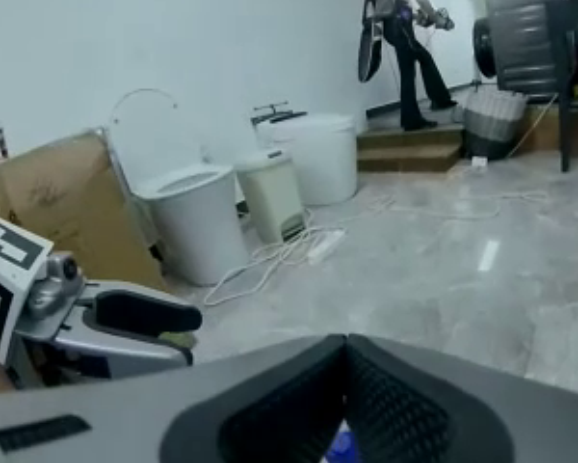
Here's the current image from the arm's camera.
Question: Where along the depth axis is the surface at <453, 305>, counting from the camera?
A. 0.31 metres B. 0.15 metres C. 0.68 metres D. 0.07 metres
Answer: C. 0.68 metres

Question: Where along the depth axis is the surface at <363, 201>, counting from the camera?
A. 0.78 metres B. 2.92 metres C. 5.65 metres D. 1.51 metres
Answer: D. 1.51 metres

Question: Where along the depth axis is the surface at <307, 325>, counting from the camera?
A. 0.18 metres B. 0.81 metres C. 0.49 metres D. 0.29 metres
Answer: B. 0.81 metres

Question: Where along the depth axis is the surface at <284, 218>, counting from the camera?
A. 0.60 metres B. 2.81 metres C. 1.30 metres D. 0.28 metres
Answer: C. 1.30 metres

Question: Where along the depth axis is the surface at <176, 89>, counting from the camera?
A. 2.20 metres B. 3.32 metres C. 1.45 metres
Answer: C. 1.45 metres

Question: Where along the depth axis is the surface at <199, 45>, counting from the camera?
A. 0.74 metres B. 2.94 metres C. 1.47 metres
Answer: C. 1.47 metres

